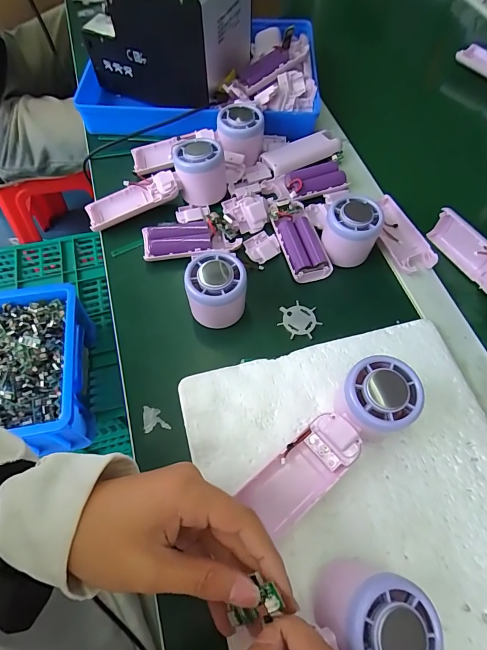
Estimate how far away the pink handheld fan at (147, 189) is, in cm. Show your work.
Edges: (85, 207), (226, 173)
Real span ≈ 16.8 cm
Span in the image = √((226 - 85)² + (207 - 173)²) = 145 px
Focal length ≈ 380 px
Depth = focal length × real span / span in the image = 380 × 16.8 / 145 = 44.0 cm
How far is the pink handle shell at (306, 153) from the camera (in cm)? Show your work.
Edges: (267, 166), (339, 139)
Real span ≈ 9.8 cm
Span in the image = √((339 - 267)² + (166 - 139)²) = 77 px
Depth = focal length × real span / span in the image = 380 × 9.8 / 77 = 48.4 cm
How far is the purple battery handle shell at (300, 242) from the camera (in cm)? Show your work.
Edges: (283, 200), (317, 281)
Real span ≈ 9.7 cm
Span in the image = √((317 - 283)² + (281 - 200)²) = 88 px
Depth = focal length × real span / span in the image = 380 × 9.7 / 88 = 41.9 cm
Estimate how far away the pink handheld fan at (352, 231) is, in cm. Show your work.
Edges: (350, 194), (350, 268)
Real span ≈ 7.8 cm
Span in the image = 268 - 194 = 74 px
Depth = focal length × real span / span in the image = 380 × 7.8 / 74 = 40.1 cm
